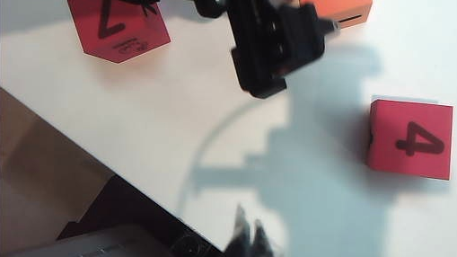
[request] How far forward is the red block @ 117,30, measured from the fingertips along where the gripper points (centimetres)?
[reply] 21.7
[request] Before grasping the red block @ 117,30, should you move the gripper right?
[reply] Nope.
